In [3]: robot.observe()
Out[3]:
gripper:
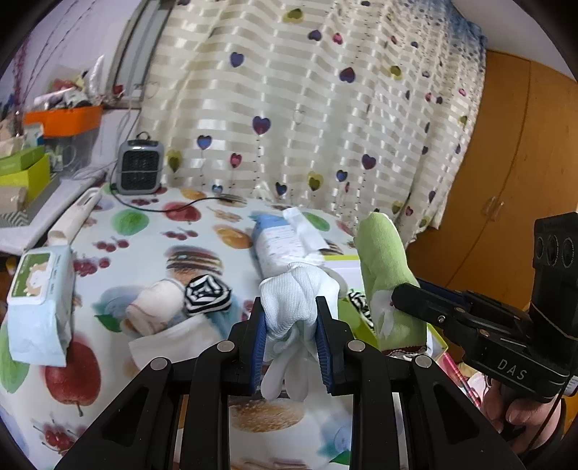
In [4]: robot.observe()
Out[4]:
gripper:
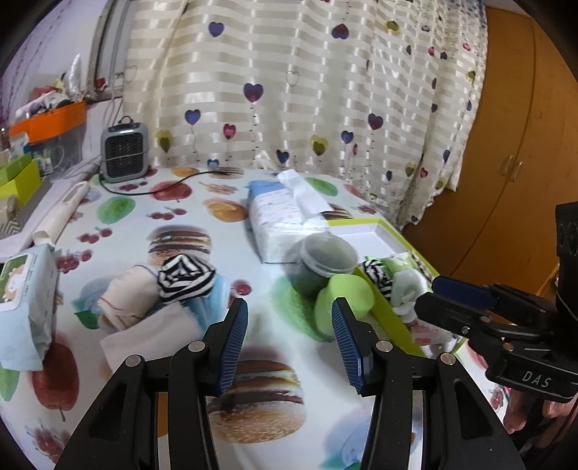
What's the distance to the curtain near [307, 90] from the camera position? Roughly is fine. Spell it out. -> fifty-seven centimetres
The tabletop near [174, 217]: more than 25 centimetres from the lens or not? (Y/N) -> Y
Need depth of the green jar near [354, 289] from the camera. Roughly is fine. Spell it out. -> twenty-two centimetres
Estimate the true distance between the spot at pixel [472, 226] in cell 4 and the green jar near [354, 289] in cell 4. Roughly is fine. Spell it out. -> ninety-five centimetres
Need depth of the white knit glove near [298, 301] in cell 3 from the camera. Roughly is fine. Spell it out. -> eleven centimetres
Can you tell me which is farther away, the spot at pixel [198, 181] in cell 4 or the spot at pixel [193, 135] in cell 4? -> the spot at pixel [193, 135] in cell 4
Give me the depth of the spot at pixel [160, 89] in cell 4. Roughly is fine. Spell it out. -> forty-two centimetres
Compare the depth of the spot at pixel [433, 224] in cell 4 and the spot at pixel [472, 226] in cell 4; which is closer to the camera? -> the spot at pixel [472, 226] in cell 4
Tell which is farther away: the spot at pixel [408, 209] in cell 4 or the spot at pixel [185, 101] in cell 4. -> the spot at pixel [408, 209] in cell 4
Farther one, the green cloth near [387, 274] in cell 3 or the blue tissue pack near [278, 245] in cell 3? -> the blue tissue pack
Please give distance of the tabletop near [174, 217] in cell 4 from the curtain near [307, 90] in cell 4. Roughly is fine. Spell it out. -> fifty-five centimetres
